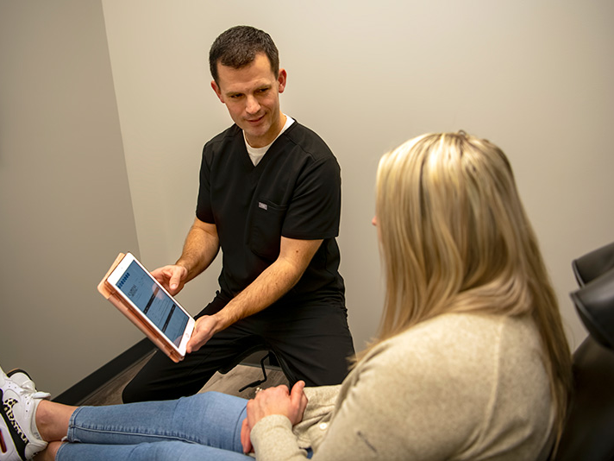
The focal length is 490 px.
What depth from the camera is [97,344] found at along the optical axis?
91.3 inches

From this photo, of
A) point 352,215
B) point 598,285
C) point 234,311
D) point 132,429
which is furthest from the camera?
point 352,215

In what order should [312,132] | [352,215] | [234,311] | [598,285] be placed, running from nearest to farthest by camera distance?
[598,285], [234,311], [312,132], [352,215]

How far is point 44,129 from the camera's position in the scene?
79.9 inches

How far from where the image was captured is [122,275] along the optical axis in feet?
4.09

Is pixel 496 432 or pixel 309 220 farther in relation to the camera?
pixel 309 220

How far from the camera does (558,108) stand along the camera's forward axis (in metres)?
1.80

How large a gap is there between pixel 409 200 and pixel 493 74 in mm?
1276

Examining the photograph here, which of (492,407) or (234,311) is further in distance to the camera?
(234,311)

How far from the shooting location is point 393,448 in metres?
0.71

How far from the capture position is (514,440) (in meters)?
0.73

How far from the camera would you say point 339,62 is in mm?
1997

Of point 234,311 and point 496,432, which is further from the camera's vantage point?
point 234,311

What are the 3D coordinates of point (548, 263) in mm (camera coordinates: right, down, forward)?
(941, 130, 1952)

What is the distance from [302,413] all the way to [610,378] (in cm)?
62

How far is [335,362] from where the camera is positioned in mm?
1569

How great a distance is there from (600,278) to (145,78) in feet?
7.06

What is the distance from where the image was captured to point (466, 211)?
77 centimetres

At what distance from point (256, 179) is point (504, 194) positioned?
1.08 meters

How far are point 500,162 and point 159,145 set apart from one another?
1.91 metres

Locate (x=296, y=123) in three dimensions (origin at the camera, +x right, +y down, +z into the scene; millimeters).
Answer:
(-39, -383, 1769)

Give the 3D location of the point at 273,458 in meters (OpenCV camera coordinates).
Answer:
(-0.06, 0.42, 0.90)

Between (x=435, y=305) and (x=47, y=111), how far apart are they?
190cm
